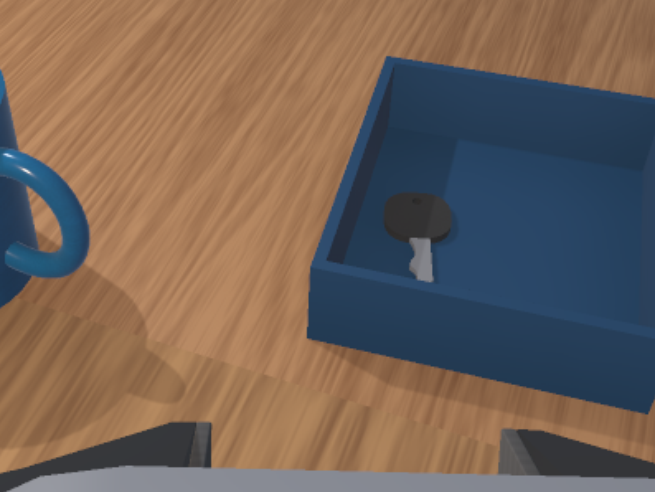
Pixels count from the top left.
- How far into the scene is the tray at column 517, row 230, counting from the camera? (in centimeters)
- 42.8 cm
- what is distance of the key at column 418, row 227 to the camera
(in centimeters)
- 42.2 cm
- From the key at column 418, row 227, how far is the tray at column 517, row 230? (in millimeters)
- 42 mm
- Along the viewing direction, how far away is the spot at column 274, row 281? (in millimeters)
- 405 mm
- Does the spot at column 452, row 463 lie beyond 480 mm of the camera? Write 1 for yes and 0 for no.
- 0
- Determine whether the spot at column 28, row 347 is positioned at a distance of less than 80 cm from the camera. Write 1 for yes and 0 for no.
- 1
